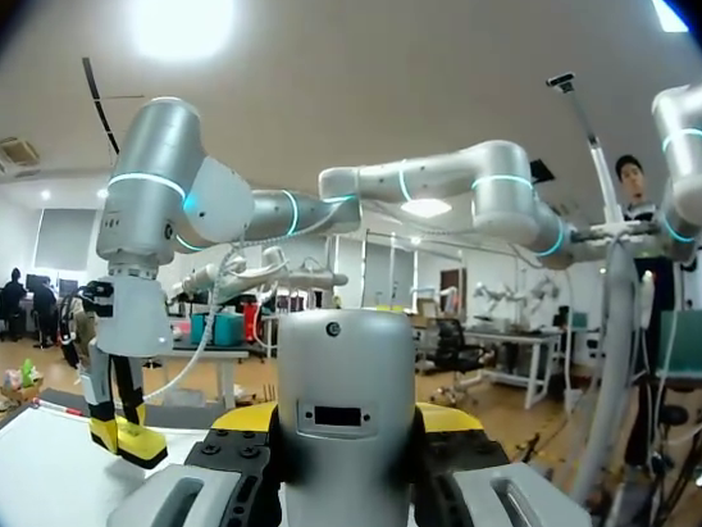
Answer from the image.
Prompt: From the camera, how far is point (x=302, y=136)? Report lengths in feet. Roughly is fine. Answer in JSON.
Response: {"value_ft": 8}

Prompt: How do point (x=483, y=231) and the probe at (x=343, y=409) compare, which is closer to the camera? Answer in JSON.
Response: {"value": "probe at (x=343, y=409)"}

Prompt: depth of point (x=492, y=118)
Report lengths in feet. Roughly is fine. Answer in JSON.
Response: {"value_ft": 6}

